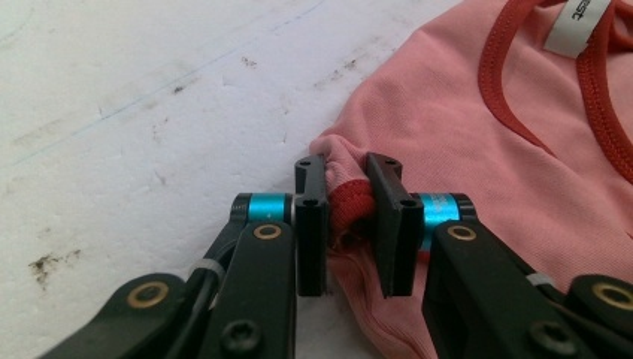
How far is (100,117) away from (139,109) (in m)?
0.014

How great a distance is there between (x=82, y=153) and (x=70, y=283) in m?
0.045

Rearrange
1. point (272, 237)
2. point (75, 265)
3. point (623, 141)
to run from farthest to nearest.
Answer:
point (623, 141) → point (75, 265) → point (272, 237)

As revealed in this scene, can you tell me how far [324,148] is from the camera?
10.4 centimetres

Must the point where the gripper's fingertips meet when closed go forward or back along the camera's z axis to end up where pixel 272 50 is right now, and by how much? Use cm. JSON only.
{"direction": "forward", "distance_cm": 3.4}

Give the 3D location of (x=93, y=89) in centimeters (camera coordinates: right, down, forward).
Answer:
(-8.7, -3.5, 12.6)

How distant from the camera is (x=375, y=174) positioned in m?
0.090

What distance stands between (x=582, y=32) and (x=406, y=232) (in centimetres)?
13.0

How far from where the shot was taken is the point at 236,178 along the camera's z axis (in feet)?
0.376

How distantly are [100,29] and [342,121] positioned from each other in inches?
4.64

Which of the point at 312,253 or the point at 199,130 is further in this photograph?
the point at 199,130

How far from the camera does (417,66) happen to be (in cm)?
12.5

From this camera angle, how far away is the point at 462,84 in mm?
126

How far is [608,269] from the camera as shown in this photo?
94 mm

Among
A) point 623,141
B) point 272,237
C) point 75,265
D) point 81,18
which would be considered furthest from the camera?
point 81,18

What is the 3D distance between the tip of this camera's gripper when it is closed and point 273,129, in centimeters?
4.0

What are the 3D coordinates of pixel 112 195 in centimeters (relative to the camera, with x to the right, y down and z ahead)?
(-6.7, 0.6, 10.7)

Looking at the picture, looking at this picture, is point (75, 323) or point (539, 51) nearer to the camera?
point (75, 323)

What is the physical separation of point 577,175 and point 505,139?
0.024 metres

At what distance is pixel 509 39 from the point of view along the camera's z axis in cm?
13.1

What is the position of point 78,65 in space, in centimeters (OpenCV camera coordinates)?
(-9.7, -4.6, 13.1)

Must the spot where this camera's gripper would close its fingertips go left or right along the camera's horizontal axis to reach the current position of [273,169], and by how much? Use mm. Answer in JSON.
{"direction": "left", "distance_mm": 26}

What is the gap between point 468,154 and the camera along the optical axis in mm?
108

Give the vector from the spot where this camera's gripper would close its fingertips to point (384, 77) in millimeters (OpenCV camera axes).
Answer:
(15, -44, 8)

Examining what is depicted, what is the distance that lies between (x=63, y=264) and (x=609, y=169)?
182 millimetres

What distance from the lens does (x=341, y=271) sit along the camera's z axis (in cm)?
8.9

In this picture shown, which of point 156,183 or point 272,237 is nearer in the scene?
point 272,237
